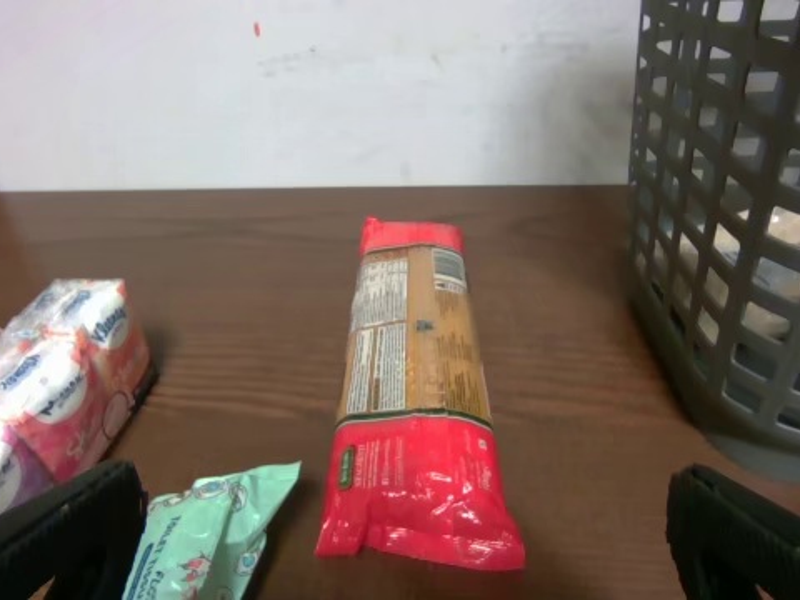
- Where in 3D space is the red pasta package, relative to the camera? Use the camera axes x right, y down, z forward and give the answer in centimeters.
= (0.6, 9.3, 24.4)
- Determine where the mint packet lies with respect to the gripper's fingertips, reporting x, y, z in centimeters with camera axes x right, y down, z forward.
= (-7.7, 6.2, 11.3)
